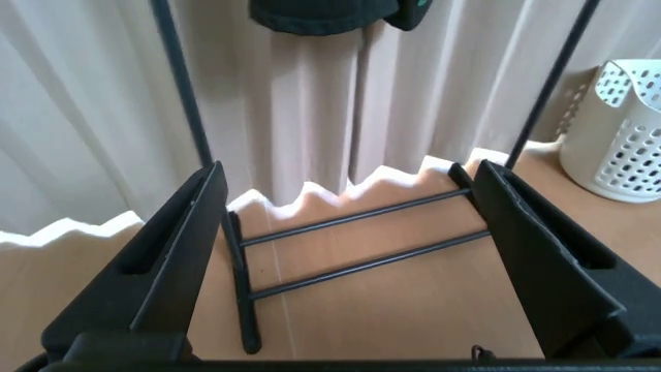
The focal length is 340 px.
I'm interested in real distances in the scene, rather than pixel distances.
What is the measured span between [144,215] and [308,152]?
50.3cm

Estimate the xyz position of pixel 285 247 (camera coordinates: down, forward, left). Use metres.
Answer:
(0.175, 0.940, 0.116)

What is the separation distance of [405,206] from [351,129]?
0.309 meters

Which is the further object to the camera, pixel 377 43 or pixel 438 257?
pixel 438 257

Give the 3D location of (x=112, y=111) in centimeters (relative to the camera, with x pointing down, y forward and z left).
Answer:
(-16.1, 74.1, 47.3)

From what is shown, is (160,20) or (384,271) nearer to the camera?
(160,20)

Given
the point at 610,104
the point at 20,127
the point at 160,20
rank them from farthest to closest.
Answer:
the point at 610,104
the point at 20,127
the point at 160,20

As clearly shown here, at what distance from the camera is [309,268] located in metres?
0.892

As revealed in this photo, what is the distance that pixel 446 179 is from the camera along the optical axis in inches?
44.61

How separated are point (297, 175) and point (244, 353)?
1.581 ft

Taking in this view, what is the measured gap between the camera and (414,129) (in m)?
0.980

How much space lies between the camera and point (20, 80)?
66.5cm

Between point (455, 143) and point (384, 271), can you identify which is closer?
point (384, 271)

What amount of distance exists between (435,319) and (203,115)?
72.8 cm

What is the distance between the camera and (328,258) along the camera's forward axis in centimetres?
91.2

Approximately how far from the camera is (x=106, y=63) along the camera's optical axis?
68.1 cm

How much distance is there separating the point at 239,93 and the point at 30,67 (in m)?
0.396

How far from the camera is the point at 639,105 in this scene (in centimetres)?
85.1

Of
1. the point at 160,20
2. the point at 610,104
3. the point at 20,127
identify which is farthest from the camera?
the point at 610,104

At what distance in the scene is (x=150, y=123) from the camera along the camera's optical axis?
81.2cm

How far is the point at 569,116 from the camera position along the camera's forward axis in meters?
1.134

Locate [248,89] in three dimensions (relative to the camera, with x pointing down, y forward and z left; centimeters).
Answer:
(-22.1, 78.8, 18.4)

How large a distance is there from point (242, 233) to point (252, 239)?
4.8 cm
